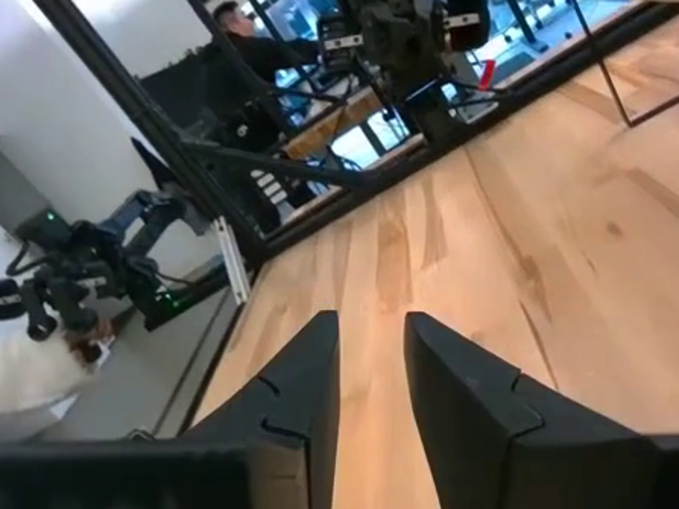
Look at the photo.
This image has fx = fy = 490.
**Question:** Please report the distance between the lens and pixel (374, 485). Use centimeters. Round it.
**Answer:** about 32 centimeters

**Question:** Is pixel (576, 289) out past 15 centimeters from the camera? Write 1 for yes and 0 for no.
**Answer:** 1

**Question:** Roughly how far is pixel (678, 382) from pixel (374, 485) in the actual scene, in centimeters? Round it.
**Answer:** about 18 centimeters

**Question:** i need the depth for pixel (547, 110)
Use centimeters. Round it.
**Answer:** about 63 centimeters

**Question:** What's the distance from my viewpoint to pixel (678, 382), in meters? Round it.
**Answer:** about 0.25 meters

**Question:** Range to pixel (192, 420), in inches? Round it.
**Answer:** about 21 inches

